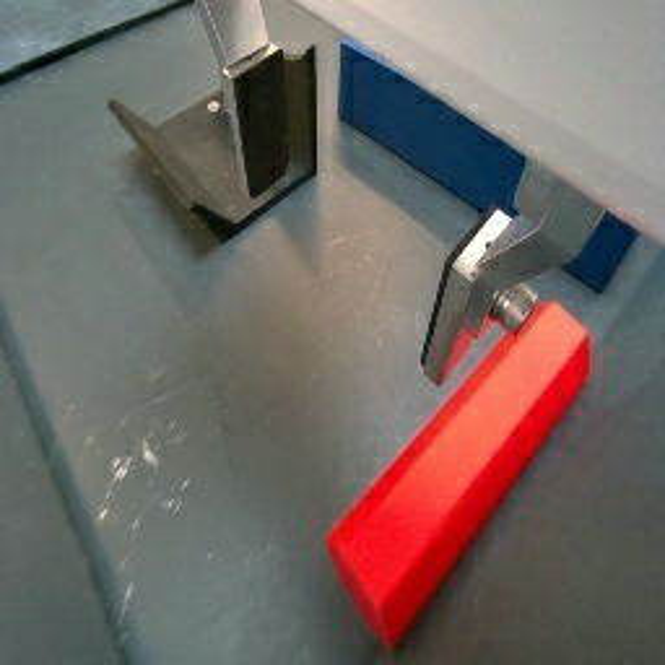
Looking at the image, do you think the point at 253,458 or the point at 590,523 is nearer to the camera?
the point at 590,523

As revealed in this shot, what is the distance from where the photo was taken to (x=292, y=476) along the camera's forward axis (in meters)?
0.209

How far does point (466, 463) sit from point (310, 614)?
86 mm

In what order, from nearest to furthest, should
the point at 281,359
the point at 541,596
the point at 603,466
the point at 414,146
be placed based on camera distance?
the point at 541,596, the point at 603,466, the point at 281,359, the point at 414,146

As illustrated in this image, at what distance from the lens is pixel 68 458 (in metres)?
0.214

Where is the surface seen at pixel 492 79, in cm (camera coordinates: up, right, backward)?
(3.2, 2.8, -6.7)

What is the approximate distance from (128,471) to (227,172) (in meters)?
0.178

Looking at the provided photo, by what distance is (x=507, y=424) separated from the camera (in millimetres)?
182

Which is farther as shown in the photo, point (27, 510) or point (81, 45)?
point (81, 45)

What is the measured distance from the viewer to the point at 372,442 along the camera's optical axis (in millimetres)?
217

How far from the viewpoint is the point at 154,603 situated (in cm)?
18.3

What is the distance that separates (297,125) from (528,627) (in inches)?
10.45

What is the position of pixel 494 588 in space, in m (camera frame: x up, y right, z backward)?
(-0.076, 0.067, -0.158)

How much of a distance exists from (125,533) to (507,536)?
0.178 metres

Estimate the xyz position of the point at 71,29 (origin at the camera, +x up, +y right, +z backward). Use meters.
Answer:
(0.226, -0.252, -0.399)

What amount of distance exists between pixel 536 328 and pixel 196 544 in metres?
0.188

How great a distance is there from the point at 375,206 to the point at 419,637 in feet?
0.702

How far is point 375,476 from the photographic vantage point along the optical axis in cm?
20.9

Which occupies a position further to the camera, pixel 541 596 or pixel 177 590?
pixel 177 590

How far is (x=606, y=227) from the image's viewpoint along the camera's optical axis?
0.788 feet

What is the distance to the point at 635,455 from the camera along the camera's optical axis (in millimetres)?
166

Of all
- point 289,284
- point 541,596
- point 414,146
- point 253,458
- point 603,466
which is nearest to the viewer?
point 541,596

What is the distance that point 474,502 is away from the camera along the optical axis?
171 mm
